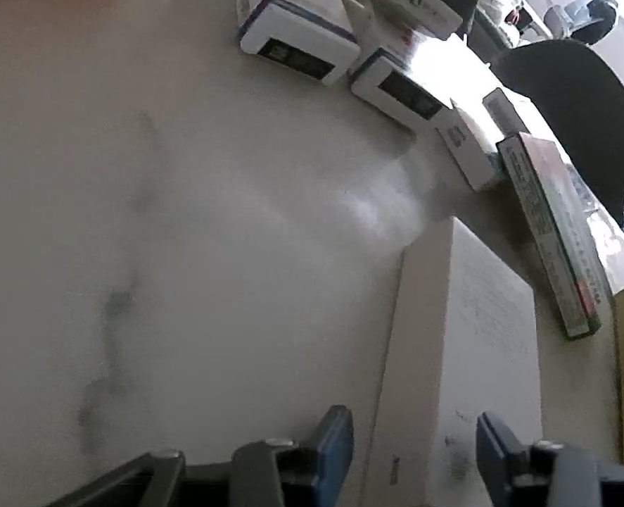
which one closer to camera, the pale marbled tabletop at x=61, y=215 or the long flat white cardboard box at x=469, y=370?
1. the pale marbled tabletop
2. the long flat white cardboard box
1. the pale marbled tabletop
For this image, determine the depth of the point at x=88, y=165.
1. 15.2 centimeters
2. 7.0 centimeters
1. 15.2 centimeters
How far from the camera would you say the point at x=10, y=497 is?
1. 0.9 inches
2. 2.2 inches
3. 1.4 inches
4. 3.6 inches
4. 3.6 inches
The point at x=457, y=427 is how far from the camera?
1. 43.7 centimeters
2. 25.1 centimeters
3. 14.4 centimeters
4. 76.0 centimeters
3. 14.4 centimeters
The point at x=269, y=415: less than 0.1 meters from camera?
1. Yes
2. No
2. No
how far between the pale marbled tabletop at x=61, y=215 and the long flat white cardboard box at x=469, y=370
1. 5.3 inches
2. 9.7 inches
1. 5.3 inches
